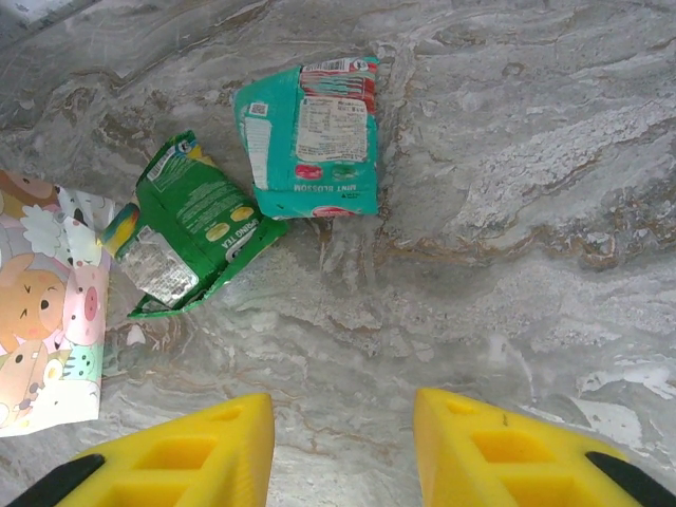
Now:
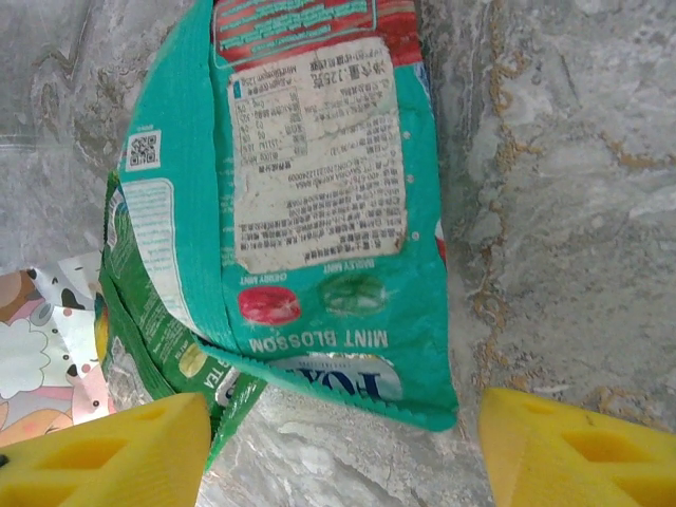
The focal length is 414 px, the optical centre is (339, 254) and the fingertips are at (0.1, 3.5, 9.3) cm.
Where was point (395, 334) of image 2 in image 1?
[358, 186]
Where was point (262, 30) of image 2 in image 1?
[321, 86]
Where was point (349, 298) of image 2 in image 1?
[342, 174]
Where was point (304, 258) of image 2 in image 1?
[326, 158]
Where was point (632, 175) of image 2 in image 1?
[436, 163]
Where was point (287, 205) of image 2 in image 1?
[319, 144]
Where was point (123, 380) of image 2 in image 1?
[149, 247]
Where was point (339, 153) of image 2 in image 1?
[342, 132]
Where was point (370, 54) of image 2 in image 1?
[360, 105]
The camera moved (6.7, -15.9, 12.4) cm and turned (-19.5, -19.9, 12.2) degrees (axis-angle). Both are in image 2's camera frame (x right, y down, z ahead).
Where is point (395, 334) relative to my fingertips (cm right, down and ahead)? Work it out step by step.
Same point in image 1: (358, 186)
Lens distortion: small
Corrected for the turn = (358, 186) rotated by (19.5, 19.9, -12.2) degrees = (488, -8)
Parallax in y = -8 - 334 = -342 px
Pixels from centre = -8 - 254 = -262 px
Depth = (focal length * move down - pixels from centre * move ahead) / parallax = (414 * (-15.9) - (-262) * 12.4) / (-342) = (-6582.6 - (-3248.8)) / (-342) = -3333.8 / (-342) = 9.7 cm
Right of the camera = (x - centre x) * depth / focal length = (395 - 339) * 9.7 / 414 = 1.3 cm
Down from the camera = (y - centre y) * depth / focal length = (334 - 254) * 9.7 / 414 = 1.9 cm
From the fingertips = (right, down, depth) - fingertips = (1.3, 1.9, 9.7) - (0.1, 3.5, 9.3) = (1.2, -1.6, 0.4) cm
Between the fingers? maybe
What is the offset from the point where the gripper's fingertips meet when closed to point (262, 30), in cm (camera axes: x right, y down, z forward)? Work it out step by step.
Same point in image 1: (321, 86)
Lens distortion: small
Corrected for the turn = (321, 86) rotated by (19.5, 19.9, -12.2) degrees = (418, -131)
Parallax in y = -131 - 30 = -161 px
Pixels from centre = -131 - 254 = -385 px
Depth = (focal length * move down - pixels from centre * move ahead) / parallax = (414 * (-15.9) - (-385) * 12.4) / (-161) = (-6582.6 - (-4774)) / (-161) = -1808.6 / (-161) = 11.2 cm
Right of the camera = (x - centre x) * depth / focal length = (262 - 339) * 11.2 / 414 = -2.1 cm
Down from the camera = (y - centre y) * depth / focal length = (30 - 254) * 11.2 / 414 = -6.1 cm
From the fingertips = (right, down, depth) - fingertips = (-2.1, -6.1, 11.2) - (0.1, 3.5, 9.3) = (-2.2, -9.6, 1.9) cm
Between the fingers? no
